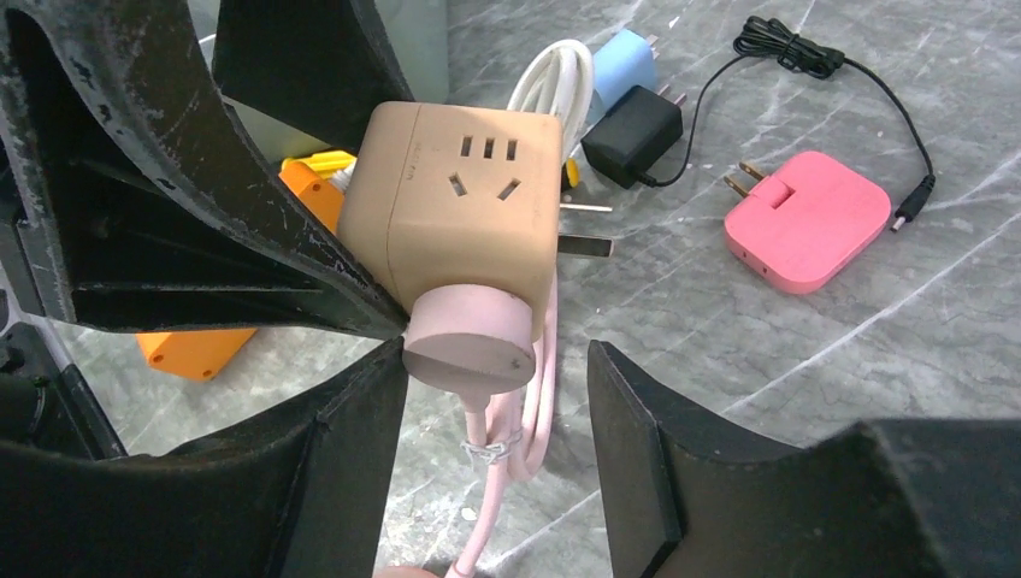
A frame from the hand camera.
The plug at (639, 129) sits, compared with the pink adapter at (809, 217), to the left in the photo.
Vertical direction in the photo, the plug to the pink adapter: down.
